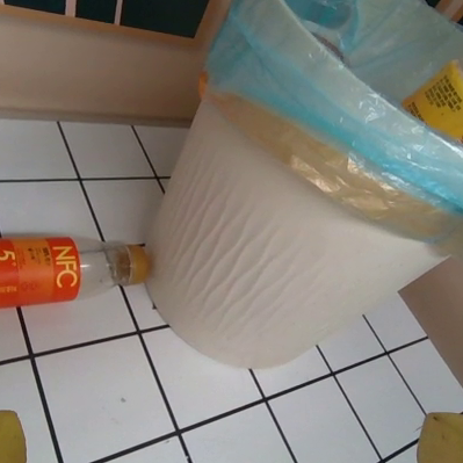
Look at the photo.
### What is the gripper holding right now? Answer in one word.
Nothing

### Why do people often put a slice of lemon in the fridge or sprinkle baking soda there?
They do it to help reduce unpleasant smells.

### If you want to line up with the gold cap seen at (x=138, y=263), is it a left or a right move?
left

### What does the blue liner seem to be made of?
It seems to be made of thin, see-through plastic.

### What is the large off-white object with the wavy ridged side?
a trash bin

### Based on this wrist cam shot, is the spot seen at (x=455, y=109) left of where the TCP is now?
no

